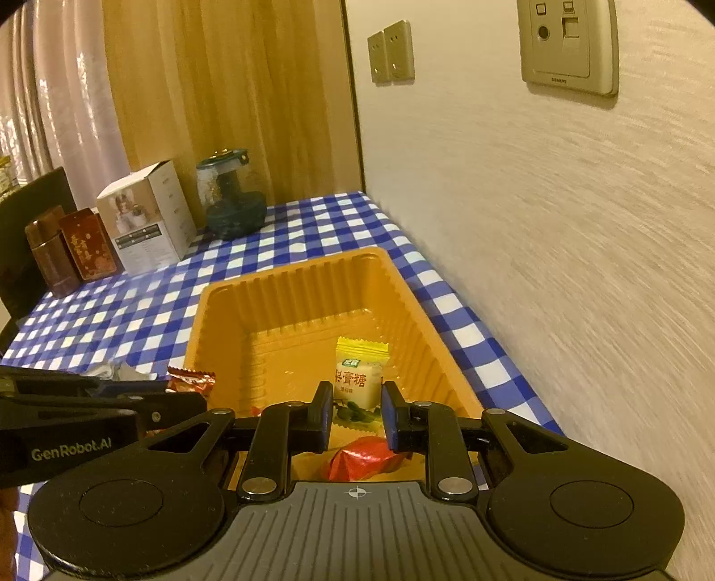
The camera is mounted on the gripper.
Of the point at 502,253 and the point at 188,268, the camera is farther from the point at 188,268.
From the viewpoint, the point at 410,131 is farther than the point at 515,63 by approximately 9.3 inches.
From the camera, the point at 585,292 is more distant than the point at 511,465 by 5.2 inches.
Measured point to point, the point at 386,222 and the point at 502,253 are 12.6 inches apart.
